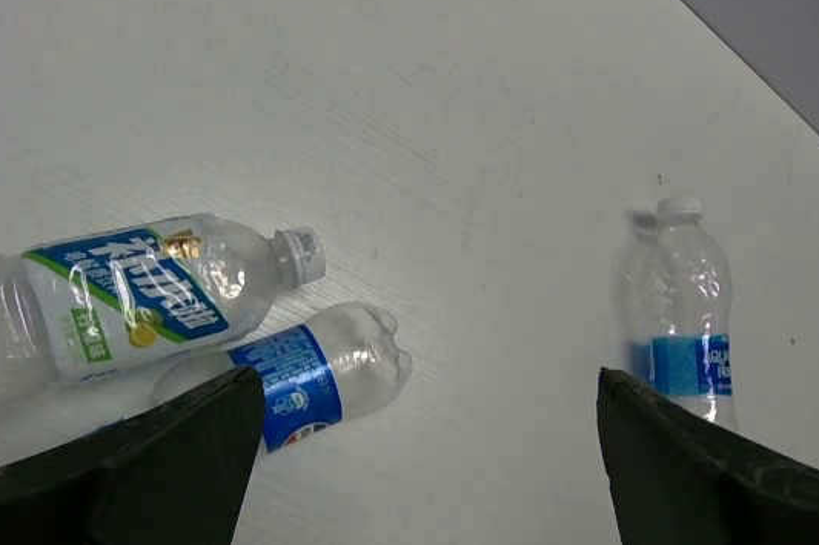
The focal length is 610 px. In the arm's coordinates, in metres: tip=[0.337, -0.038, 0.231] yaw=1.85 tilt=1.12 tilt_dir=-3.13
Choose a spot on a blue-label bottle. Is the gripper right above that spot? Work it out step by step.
Blue-label bottle: at (300, 378)
Where the gripper would land: (280, 398)
Offset right in the picture ~ 0.009 m
Offset up in the picture ~ 0.010 m
Picture right, in the arm's axes = (cos(yaw), sin(yaw)) = (cos(1.85), sin(1.85)) = (-0.276, 0.961)
Picture up, in the arm's axes = (-sin(yaw), cos(yaw)) = (-0.961, -0.276)
Move = offset right * picture right + offset up * picture up = 0.009 * (-0.276, 0.961) + 0.010 * (-0.961, -0.276) = (-0.012, 0.006) m
New position = tip + move = (0.337, -0.038) + (-0.012, 0.006) = (0.325, -0.032) m
Length of the move = sqrt((-0.012)**2 + 0.006**2) = 0.013 m
Lined up (within 0.02 m)? 0.013 < 0.02, so yes
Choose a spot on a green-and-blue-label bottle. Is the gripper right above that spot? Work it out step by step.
Green-and-blue-label bottle: at (123, 286)
Where the gripper would land: (280, 398)
Offset right in the picture ~ -0.070 m
Offset up in the picture ~ 0.046 m
Picture right, in the arm's axes = (cos(yaw), sin(yaw)) = (cos(1.85), sin(1.85)) = (-0.276, 0.961)
Picture up, in the arm's axes = (-sin(yaw), cos(yaw)) = (-0.961, -0.276)
Move = offset right * picture right + offset up * picture up = -0.070 * (-0.276, 0.961) + 0.046 * (-0.961, -0.276) = (-0.025, -0.080) m
New position = tip + move = (0.337, -0.038) + (-0.025, -0.080) = (0.312, -0.118) m
Length of the move = sqrt((-0.025)**2 + (-0.080)**2) = 0.084 m
Lined up (within 0.02 m)? 0.084 >= 0.02, so no
